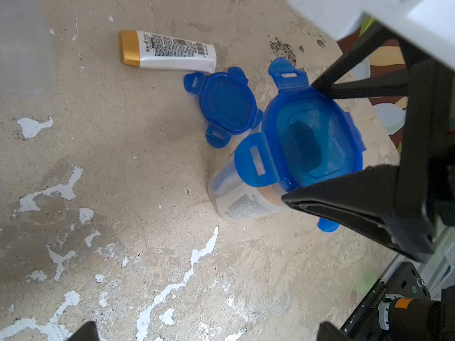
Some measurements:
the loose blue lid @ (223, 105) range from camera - 0.332 meters.
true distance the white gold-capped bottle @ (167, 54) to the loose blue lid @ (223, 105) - 0.091 meters.
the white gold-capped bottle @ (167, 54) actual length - 0.118 meters.
